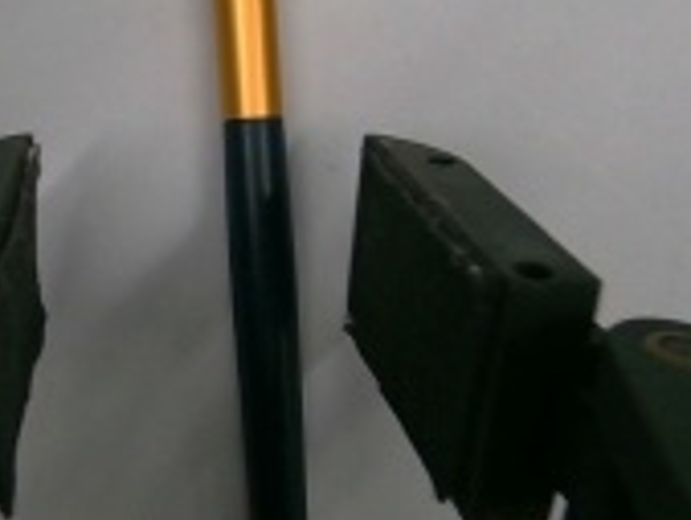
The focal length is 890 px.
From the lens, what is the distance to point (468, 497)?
0.274ft

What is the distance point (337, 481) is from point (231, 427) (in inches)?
0.60

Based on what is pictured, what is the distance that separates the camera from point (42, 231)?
0.346 feet

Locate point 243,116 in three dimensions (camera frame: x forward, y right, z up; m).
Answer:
(0.106, -0.012, 0.017)

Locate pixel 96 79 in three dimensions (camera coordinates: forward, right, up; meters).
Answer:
(0.105, -0.031, 0.022)

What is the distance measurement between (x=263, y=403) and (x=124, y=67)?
0.045 metres

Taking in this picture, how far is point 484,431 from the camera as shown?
0.265 ft

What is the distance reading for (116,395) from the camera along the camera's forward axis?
109mm

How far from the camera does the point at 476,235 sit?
0.080m

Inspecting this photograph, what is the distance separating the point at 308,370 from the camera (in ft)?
0.377

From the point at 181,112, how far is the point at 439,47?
33 mm

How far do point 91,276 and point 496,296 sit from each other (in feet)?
0.174

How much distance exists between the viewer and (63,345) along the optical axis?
10.7cm

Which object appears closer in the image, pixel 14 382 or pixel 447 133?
pixel 14 382

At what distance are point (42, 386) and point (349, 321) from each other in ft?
0.129

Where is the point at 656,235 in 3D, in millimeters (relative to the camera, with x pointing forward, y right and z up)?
(124, 38, 3)

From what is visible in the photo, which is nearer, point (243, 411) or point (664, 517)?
point (664, 517)

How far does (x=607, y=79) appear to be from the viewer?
121 mm

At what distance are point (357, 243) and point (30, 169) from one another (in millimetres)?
38

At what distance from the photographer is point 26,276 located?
0.278ft
